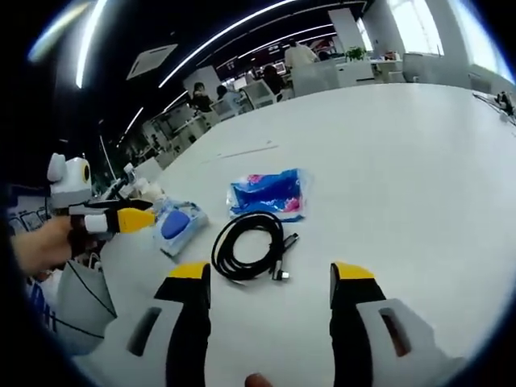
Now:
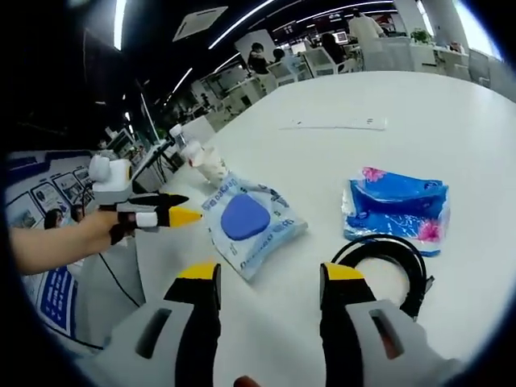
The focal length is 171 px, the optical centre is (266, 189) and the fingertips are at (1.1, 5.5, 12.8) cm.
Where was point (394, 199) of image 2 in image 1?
[259, 188]
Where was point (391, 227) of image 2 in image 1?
[263, 208]
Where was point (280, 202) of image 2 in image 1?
[195, 209]
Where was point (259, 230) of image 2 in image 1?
[182, 229]
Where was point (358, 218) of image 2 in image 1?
[242, 208]
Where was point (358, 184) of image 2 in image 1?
[239, 185]
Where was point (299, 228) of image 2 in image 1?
[201, 220]
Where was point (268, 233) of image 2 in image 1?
[186, 229]
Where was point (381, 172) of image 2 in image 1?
[261, 175]
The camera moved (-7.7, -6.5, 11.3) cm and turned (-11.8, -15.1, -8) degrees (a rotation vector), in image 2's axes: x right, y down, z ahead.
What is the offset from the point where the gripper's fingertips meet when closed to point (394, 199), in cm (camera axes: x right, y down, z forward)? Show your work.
Same point in image 1: (259, 188)
Lens distortion: too large to triangulate
Estimated depth ~ 15.2 cm
Right of the camera ~ 14.4 cm
Down from the camera ~ 1.2 cm
Offset = (right, down, depth) - fingertips = (14.4, 1.2, 15.2) - (1.1, 5.5, 12.8) = (13.3, -4.3, 2.4) cm
Between the fingers? no
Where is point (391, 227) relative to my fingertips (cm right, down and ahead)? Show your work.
Same point in image 1: (263, 208)
Lens distortion: too large to triangulate
Estimated depth ~ 15.3 cm
Right of the camera ~ 14.3 cm
Down from the camera ~ 4.4 cm
Offset = (right, down, depth) - fingertips = (14.3, 4.4, 15.3) - (1.1, 5.5, 12.8) = (13.2, -1.1, 2.5) cm
Between the fingers? no
